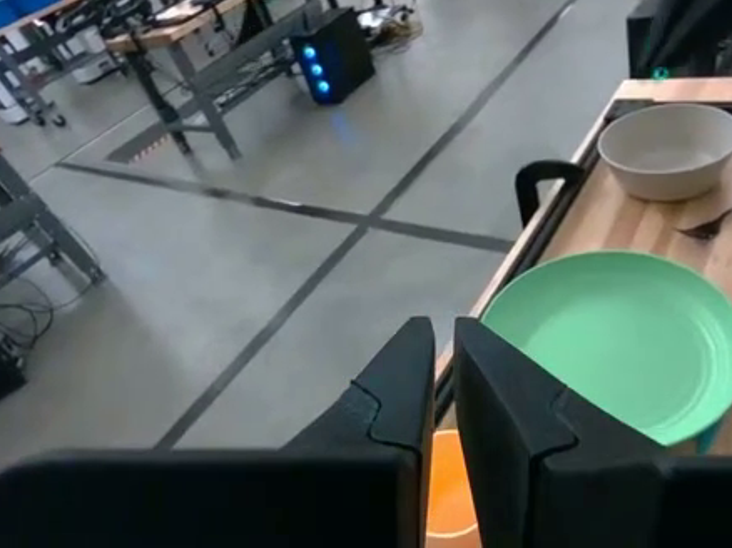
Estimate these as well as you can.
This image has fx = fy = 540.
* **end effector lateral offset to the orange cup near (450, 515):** 34 millimetres to the right
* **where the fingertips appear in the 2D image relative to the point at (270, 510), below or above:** above
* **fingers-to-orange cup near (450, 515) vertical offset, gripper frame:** 331 millimetres down
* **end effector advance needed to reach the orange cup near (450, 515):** 277 millimetres
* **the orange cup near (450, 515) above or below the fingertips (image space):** below
